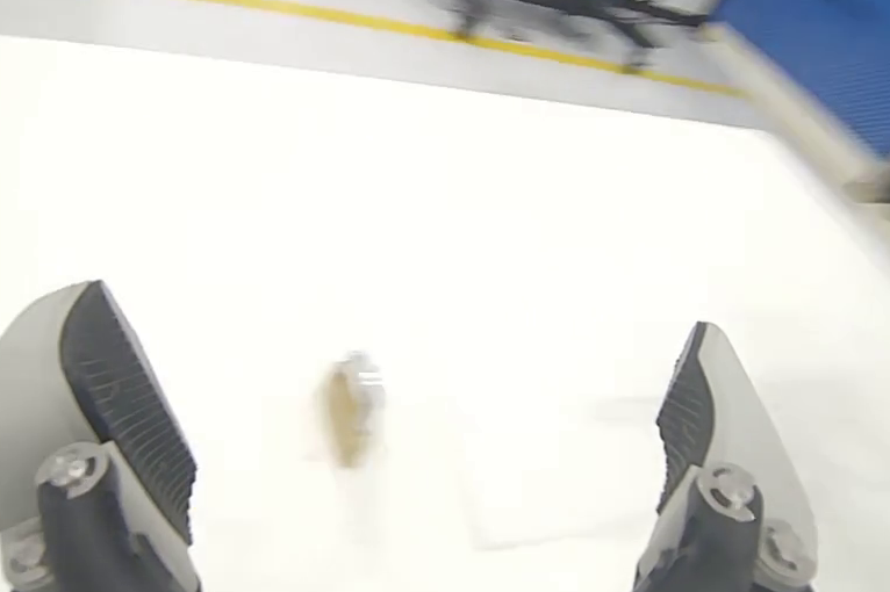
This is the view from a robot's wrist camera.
In this picture, how far from the camera is the padlock located at x=349, y=412 (millimeters)? Number only. Answer: 272
How much does the padlock located at x=349, y=412 measure along its longest side (millimeters)? Number only. Answer: 61
